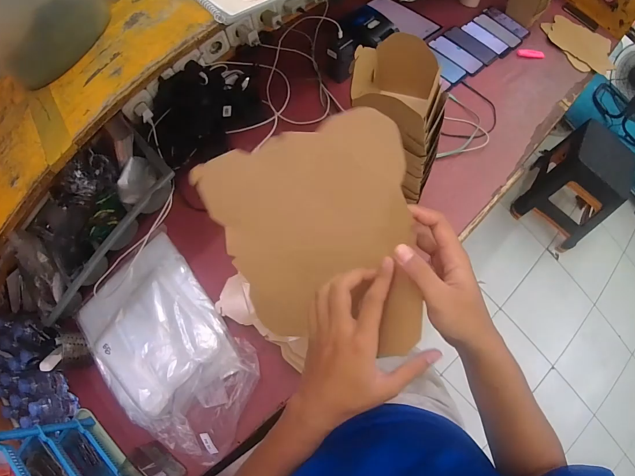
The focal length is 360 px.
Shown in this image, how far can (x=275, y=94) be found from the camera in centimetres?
83.8

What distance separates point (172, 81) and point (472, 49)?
32.34 inches

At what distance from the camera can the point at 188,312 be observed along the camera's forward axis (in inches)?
25.96

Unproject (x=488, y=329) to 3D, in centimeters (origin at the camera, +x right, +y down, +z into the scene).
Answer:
(15.8, 8.4, 29.5)

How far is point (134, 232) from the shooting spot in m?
0.748

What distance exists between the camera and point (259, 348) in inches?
26.65

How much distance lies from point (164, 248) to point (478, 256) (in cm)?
129.8

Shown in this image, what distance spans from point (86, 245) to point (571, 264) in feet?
6.043

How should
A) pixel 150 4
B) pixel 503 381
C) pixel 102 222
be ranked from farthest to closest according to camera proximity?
pixel 102 222 → pixel 150 4 → pixel 503 381

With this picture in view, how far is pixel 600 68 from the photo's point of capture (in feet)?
2.679

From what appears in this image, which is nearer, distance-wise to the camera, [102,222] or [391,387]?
[391,387]

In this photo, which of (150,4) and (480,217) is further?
(480,217)

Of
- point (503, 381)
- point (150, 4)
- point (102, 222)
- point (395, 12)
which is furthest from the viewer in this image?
point (395, 12)

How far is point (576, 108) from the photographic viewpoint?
145.3cm

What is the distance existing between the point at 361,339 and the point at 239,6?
0.443m

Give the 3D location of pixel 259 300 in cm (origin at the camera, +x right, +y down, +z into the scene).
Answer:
(-7.2, 7.7, 43.6)

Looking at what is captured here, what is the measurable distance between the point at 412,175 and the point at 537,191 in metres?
1.161

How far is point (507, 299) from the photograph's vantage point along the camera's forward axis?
135.7cm

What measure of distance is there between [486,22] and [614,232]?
129.9 cm

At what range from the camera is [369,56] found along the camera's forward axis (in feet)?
1.434

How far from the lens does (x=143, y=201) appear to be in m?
0.718

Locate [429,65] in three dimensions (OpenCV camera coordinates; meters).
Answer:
(0.148, -0.236, 0.423)

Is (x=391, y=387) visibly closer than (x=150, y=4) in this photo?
Yes
